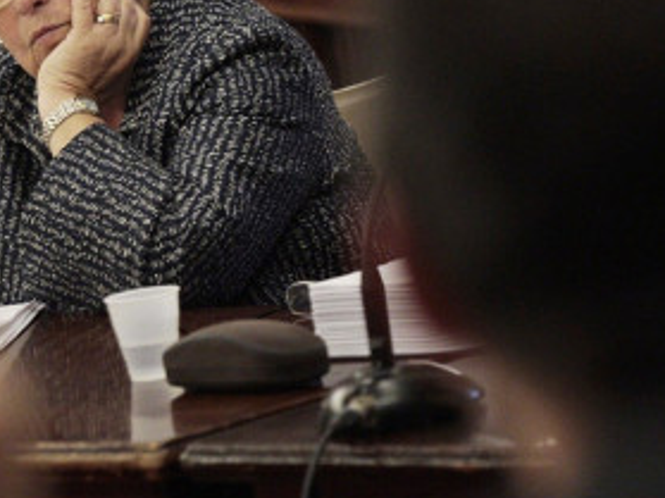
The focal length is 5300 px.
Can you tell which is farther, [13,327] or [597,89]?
[13,327]

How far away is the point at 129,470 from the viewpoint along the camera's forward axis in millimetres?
4504

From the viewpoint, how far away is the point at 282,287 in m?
5.83

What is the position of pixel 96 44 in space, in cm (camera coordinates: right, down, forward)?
(-27, -23, 598)

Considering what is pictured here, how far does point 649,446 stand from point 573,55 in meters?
0.12

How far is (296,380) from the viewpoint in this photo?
475 cm

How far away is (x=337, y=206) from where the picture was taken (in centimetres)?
591

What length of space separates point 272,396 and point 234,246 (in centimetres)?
94

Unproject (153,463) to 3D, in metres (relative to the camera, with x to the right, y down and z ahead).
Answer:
(-0.15, 0.18, 4.48)

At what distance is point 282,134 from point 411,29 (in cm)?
420

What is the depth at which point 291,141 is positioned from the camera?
581cm

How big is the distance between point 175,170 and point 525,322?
4143 millimetres

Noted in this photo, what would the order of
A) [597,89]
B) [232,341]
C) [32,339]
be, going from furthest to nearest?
[32,339] > [232,341] > [597,89]

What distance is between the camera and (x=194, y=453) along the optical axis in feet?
14.6

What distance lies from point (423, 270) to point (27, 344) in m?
3.86

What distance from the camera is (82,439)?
4.61 metres

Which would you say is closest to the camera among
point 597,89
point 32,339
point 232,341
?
point 597,89

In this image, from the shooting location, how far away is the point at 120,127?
19.9 feet

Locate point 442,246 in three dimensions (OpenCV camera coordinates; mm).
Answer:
(34, -1, 1658)

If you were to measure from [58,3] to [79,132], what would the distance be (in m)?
0.27

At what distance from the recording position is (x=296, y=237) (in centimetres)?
586

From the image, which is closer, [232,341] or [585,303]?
[585,303]
